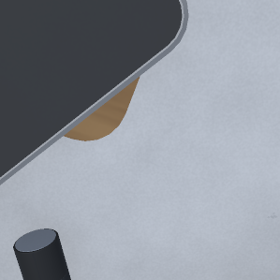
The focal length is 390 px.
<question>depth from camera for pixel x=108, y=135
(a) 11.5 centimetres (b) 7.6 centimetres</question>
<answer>a</answer>
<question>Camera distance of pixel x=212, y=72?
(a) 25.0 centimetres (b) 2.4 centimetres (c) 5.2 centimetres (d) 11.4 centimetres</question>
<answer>d</answer>
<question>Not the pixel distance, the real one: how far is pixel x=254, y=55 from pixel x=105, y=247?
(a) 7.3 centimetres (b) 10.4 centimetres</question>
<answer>a</answer>
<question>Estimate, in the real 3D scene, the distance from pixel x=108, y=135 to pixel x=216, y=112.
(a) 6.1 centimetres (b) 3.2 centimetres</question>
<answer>b</answer>
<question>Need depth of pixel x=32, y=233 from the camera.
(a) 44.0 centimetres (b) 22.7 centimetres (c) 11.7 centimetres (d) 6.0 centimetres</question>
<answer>c</answer>
